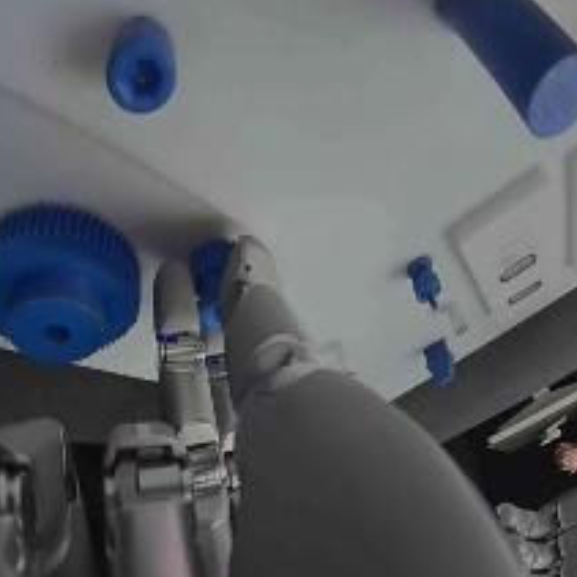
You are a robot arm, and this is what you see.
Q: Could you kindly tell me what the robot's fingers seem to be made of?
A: They seem to be made of grey metal or hard plastic.
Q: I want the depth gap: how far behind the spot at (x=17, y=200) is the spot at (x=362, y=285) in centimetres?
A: 8.6 cm.
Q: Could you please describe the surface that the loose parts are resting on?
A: They are resting on a smooth, pale white or light grey surface.
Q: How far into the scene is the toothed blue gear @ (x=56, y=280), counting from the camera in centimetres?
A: 10.6 cm.
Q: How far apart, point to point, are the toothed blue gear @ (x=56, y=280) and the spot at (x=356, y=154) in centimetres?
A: 10.1 cm.
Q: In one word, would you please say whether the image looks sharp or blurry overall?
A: Blurry
